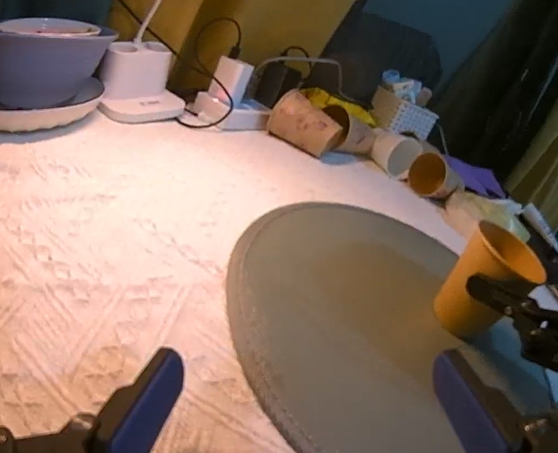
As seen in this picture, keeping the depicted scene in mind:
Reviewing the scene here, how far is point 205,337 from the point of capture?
16.2 centimetres

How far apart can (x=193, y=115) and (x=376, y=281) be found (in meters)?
0.306

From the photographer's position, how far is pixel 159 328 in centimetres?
15.5

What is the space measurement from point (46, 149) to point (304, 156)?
31.0cm

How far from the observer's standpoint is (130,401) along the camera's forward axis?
78 mm

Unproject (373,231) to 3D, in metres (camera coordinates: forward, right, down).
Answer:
(0.328, 0.094, 0.004)

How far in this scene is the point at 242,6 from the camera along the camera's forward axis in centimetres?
39.0

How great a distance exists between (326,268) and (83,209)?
17.7cm

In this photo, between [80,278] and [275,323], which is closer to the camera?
[80,278]

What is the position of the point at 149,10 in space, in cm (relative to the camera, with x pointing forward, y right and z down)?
(32.8, -15.8, -26.2)

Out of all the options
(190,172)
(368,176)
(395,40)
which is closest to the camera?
(190,172)

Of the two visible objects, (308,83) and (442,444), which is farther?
(308,83)

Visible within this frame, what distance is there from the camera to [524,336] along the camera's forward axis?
151 mm

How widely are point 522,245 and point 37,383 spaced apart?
330 millimetres

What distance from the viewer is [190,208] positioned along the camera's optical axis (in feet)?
0.826

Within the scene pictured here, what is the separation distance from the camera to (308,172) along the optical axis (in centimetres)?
40.2

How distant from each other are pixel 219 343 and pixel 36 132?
0.861 feet

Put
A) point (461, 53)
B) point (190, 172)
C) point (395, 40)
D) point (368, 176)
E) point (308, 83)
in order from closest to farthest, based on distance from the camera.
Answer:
point (190, 172)
point (368, 176)
point (308, 83)
point (395, 40)
point (461, 53)

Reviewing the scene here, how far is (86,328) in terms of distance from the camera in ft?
0.449

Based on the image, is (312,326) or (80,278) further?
(312,326)

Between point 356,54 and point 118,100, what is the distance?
1.557ft

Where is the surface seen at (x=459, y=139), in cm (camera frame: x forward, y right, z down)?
(110.9, 65.8, -34.1)

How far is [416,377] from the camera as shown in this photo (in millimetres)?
186
